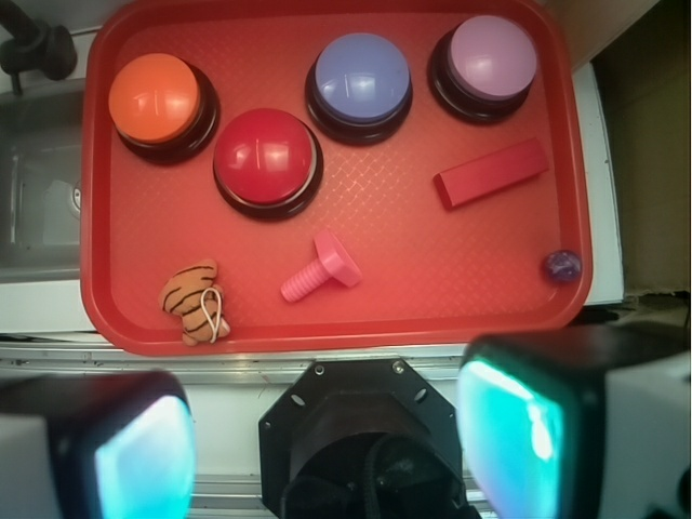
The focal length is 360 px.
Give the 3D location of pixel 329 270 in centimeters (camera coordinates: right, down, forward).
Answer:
(0.0, 0.4, 24.5)

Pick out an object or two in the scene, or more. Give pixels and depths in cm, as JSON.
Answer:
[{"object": "red tray", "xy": [324, 335], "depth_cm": 28.0}, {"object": "small red block", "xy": [491, 174], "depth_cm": 28.0}, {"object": "red button", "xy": [266, 158], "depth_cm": 25.8}]

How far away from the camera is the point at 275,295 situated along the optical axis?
28.8 centimetres

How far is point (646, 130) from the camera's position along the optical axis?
0.28 metres

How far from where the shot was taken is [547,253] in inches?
11.55

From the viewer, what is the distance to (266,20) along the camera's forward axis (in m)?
0.30

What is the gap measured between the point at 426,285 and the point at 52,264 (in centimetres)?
32.0

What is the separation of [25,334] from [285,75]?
319 millimetres

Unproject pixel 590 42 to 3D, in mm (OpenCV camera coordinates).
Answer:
(211, -179, 260)

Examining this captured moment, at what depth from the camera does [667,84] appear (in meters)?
0.26

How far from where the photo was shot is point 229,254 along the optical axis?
0.950 feet

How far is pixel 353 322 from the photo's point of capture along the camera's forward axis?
11.33 inches

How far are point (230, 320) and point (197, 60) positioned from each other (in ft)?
0.73

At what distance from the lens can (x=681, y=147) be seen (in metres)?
0.25

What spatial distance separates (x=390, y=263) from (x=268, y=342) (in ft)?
0.38
